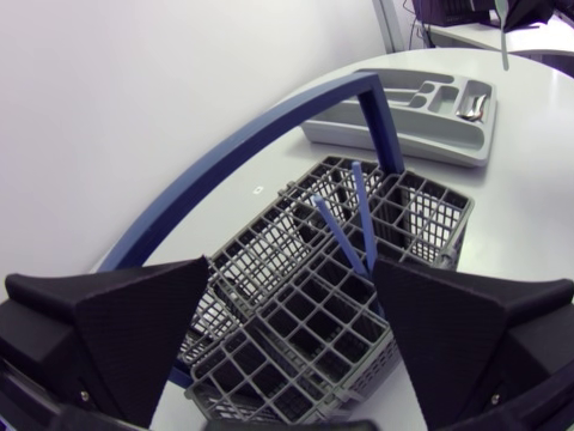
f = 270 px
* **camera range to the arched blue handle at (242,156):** 11.5 centimeters
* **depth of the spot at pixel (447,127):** 36.3 centimeters
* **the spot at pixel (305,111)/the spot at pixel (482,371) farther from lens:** The spot at pixel (305,111)
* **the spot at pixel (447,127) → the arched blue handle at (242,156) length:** 38.8 centimeters
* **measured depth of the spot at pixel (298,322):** 15.0 centimeters
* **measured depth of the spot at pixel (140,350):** 5.6 centimeters
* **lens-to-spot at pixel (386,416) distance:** 17.6 centimeters
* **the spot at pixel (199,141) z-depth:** 66.0 centimeters
